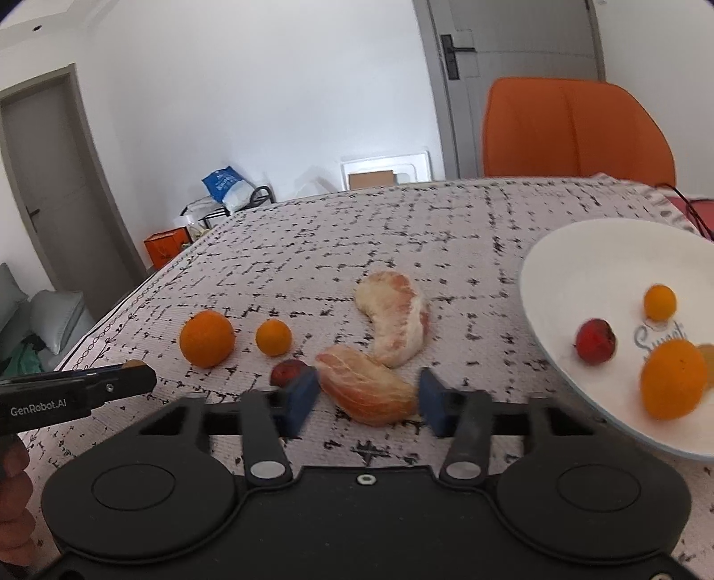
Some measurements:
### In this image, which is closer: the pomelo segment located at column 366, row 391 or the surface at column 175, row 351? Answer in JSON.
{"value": "pomelo segment located at column 366, row 391"}

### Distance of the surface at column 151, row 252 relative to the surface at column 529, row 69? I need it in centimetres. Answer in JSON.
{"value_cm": 277.3}

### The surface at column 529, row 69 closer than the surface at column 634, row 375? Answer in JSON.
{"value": false}

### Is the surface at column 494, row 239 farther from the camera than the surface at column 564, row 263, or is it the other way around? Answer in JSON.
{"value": "surface at column 494, row 239"}

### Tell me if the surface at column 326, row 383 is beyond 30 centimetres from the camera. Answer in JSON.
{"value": false}

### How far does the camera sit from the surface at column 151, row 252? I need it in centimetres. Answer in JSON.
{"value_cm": 222.0}

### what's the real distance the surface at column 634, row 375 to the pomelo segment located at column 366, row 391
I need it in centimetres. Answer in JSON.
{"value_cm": 14.5}

